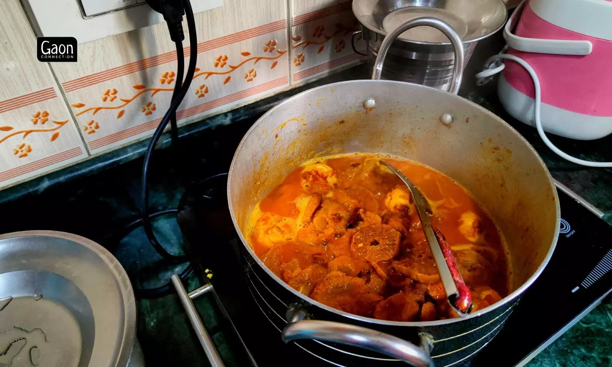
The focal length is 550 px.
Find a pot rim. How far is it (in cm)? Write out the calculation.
Position in the image: (376, 321)
Opposite edges: (227, 186), (553, 250)
Apparent size = √((553 − 227)² + (250 − 186)²) = 332 px
True size ≈ 29.3 cm
Distance from the camera = focal length × true size / apparent size = 550 × 29.3 / 332 = 48.5 cm
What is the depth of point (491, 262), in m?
0.683
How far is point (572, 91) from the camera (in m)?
0.768
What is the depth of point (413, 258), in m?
0.648
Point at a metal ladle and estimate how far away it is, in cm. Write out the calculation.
Position in the image: (440, 252)
Opposite edges: (385, 161), (467, 314)
Apparent size = √((467 − 385)² + (314 − 161)²) = 174 px
True size ≈ 17.3 cm
Distance from the camera = focal length × true size / apparent size = 550 × 17.3 / 174 = 54.7 cm
